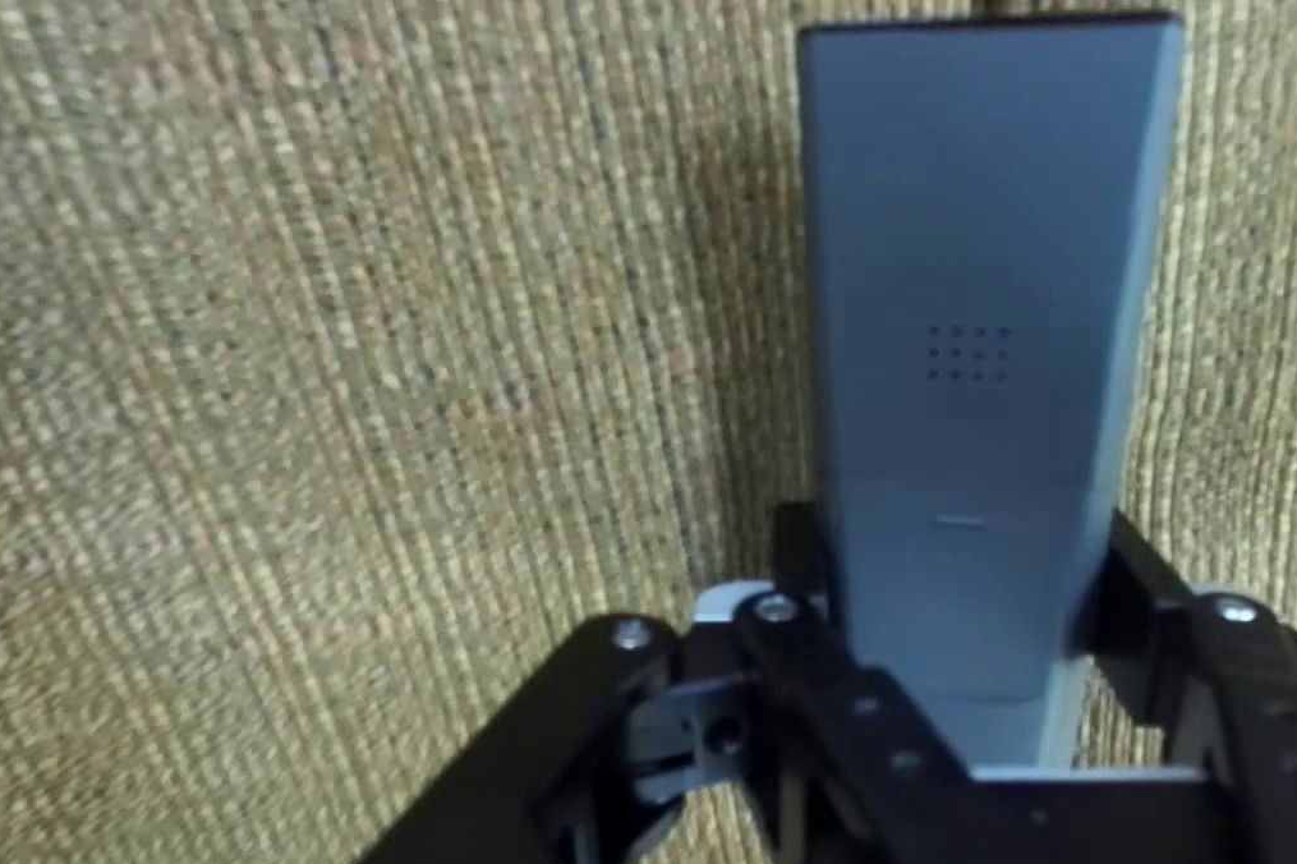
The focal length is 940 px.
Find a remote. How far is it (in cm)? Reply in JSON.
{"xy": [961, 345], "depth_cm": 12.0}
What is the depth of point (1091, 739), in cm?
18.7
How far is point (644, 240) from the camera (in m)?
0.135
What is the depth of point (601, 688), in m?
0.107
